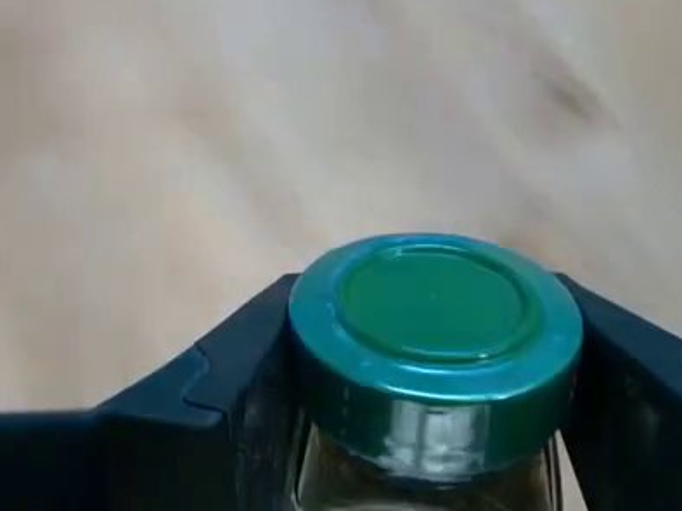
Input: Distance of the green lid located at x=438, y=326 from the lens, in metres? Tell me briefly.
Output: The range from the camera to the green lid located at x=438, y=326 is 0.085 metres.
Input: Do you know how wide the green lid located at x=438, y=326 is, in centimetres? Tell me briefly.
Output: The width of the green lid located at x=438, y=326 is 3.9 centimetres.
